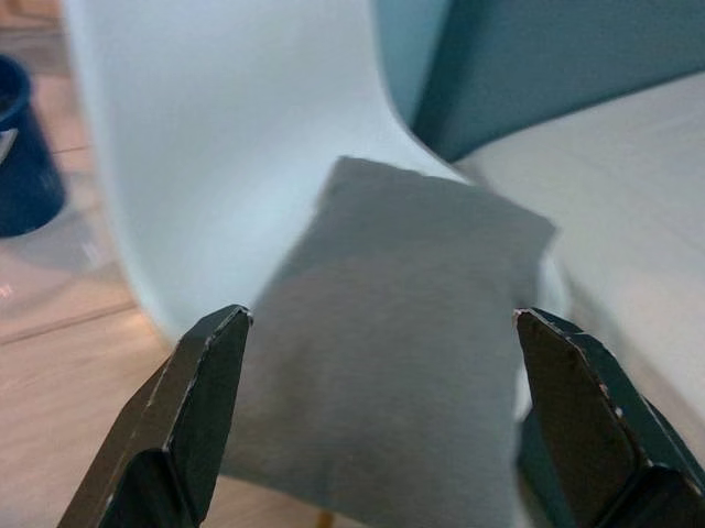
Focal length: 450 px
depth reading for the point at (101, 479) ... 6.3 cm
the point at (263, 424) camera distance ... 33.5 cm
the point at (66, 254) z distance from camera ... 82.7 cm
the point at (581, 342) z distance from camera ... 8.6 cm
the point at (101, 479) ↔ the point at (263, 424) distance ... 28.9 cm
nearest to cam (the point at (641, 343)|the point at (394, 435)) ... the point at (394, 435)
